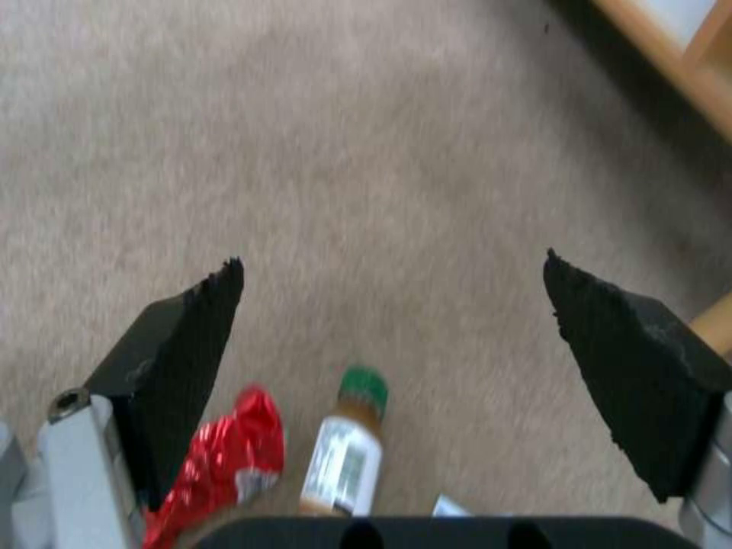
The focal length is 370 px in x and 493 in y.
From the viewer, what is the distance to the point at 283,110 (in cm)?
48.8

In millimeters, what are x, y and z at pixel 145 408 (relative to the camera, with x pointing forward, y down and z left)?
(72, 19, 43)

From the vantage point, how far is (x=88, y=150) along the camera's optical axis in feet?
1.401

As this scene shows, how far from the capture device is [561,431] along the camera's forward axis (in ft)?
1.116

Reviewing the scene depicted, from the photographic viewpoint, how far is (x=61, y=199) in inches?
15.59

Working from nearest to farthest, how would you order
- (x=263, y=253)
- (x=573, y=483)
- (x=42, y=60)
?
(x=573, y=483) → (x=263, y=253) → (x=42, y=60)

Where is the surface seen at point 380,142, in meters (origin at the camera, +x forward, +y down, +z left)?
(0.481, -0.129, -0.020)

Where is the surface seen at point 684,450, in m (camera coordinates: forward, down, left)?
(0.073, 0.025, -0.062)

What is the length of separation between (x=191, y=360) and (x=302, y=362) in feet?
0.846

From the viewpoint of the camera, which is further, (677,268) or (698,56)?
(677,268)

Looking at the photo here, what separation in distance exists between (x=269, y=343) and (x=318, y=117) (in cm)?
24.8

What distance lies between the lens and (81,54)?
0.496m

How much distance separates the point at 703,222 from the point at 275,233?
1.744ft

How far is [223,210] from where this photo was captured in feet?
1.345

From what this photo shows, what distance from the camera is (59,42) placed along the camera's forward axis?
503mm

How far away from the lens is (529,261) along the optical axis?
0.420 m

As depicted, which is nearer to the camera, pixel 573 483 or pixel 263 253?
pixel 573 483

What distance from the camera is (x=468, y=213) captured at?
0.442 meters

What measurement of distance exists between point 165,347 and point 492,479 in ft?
0.997

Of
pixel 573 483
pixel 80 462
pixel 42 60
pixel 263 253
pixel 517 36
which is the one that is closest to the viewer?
pixel 80 462

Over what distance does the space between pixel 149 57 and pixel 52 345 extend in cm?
32.5

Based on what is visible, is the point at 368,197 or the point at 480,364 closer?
the point at 480,364

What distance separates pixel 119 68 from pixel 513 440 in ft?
1.904
